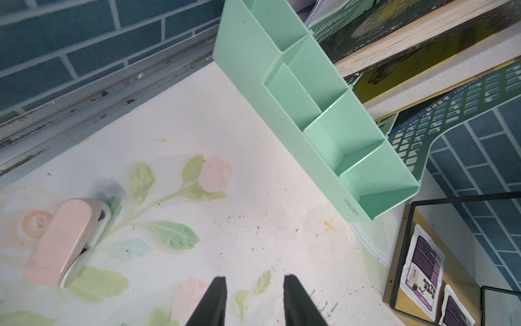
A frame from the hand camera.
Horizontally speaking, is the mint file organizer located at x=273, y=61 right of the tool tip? Yes.
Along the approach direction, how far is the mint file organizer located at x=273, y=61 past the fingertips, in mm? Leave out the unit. 177
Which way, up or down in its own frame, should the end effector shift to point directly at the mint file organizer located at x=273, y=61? up
